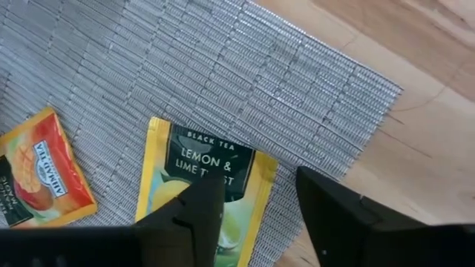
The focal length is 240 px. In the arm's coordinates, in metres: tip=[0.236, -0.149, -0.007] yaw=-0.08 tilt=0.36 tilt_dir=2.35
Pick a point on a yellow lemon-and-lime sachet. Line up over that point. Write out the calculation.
Yellow lemon-and-lime sachet: at (237, 204)
Spot straight below the gripper: (266, 173)
Gap right in the picture ≈ -0.014 m
Gap up in the picture ≈ -0.016 m
Picture right, in the arm's axes = (cos(yaw), sin(yaw)) = (cos(-0.08), sin(-0.08)) = (0.997, -0.080)
Picture up, in the arm's axes = (-sin(yaw), cos(yaw)) = (0.080, 0.997)
Move = gap right × picture right + gap up × picture up = -0.014 × (0.997, -0.080) + (-0.016) × (0.080, 0.997) = (-0.015, -0.015) m
Goal = tip + move = (0.236, -0.149) + (-0.015, -0.015) = (0.221, -0.164) m
Length of the move = √((-0.015)² + (-0.015)²) = 0.021 m
Lined up to begin with (within 0.02 m)? 0.021 ≥ 0.02, so no
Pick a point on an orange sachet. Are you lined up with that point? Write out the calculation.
Orange sachet: at (41, 174)
Spot straight below the gripper: (266, 173)
Gap right in the picture ≈ -0.134 m
Gap up in the picture ≈ -0.011 m
Picture right, in the arm's axes = (cos(yaw), sin(yaw)) = (cos(-0.08), sin(-0.08)) = (0.997, -0.080)
Picture up, in the arm's axes = (-sin(yaw), cos(yaw)) = (0.080, 0.997)
Move = gap right × picture right + gap up × picture up = -0.134 × (0.997, -0.080) + (-0.011) × (0.080, 0.997) = (-0.134, 0.000) m
Goal = tip + move = (0.236, -0.149) + (-0.134, 0.000) = (0.102, -0.149) m
Length of the move = √((-0.134)² + 0.000²) = 0.134 m
Lined up (within 0.02 m)? 0.134 ≥ 0.02, so no
